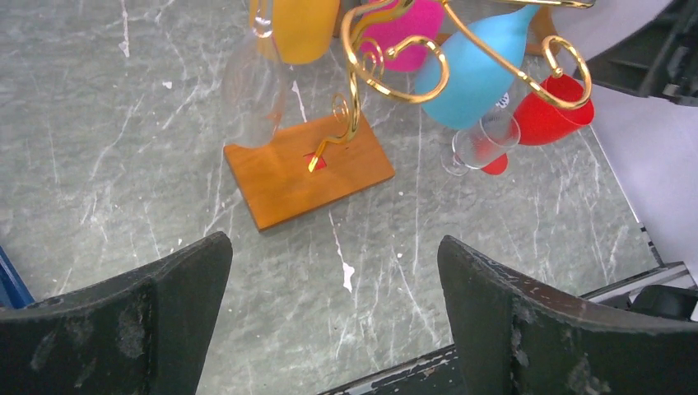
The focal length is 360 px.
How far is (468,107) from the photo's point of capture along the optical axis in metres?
0.35

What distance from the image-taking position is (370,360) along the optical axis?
44.1 cm

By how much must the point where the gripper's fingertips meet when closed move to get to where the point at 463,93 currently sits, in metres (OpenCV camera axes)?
(0.115, -0.118, 0.185)

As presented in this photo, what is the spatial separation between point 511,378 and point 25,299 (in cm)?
45.6

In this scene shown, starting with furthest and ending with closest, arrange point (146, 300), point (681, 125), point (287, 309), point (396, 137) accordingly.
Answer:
point (681, 125) → point (396, 137) → point (287, 309) → point (146, 300)

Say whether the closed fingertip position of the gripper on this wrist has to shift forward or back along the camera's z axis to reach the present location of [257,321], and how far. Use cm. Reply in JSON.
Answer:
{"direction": "forward", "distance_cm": 26.8}

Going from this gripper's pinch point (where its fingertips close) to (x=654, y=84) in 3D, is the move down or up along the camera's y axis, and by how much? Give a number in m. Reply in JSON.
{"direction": "up", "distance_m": 0.120}

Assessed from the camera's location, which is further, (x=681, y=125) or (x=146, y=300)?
(x=681, y=125)

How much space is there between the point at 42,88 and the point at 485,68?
1.684 ft

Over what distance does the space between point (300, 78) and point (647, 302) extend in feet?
1.89

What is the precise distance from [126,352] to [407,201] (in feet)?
1.56

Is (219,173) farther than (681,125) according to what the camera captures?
No

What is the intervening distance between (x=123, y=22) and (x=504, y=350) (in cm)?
61.3

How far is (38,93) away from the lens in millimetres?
430

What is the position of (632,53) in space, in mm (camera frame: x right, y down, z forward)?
(262, -135, 323)

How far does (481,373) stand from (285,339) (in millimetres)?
357

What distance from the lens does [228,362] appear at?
0.39 m

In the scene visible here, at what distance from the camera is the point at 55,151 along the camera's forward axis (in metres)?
0.41

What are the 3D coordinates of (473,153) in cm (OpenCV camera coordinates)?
(18.3, -6.8, 51.7)

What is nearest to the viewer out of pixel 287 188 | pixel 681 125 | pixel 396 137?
pixel 287 188

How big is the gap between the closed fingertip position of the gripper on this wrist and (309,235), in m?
0.33

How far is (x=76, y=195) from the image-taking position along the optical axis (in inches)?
15.93

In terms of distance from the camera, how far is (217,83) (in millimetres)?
507

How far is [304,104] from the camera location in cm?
53.8

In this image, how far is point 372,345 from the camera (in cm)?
44.7

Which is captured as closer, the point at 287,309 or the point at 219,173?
the point at 287,309

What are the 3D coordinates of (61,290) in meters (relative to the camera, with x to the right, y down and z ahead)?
(-0.303, 0.095, 0.371)
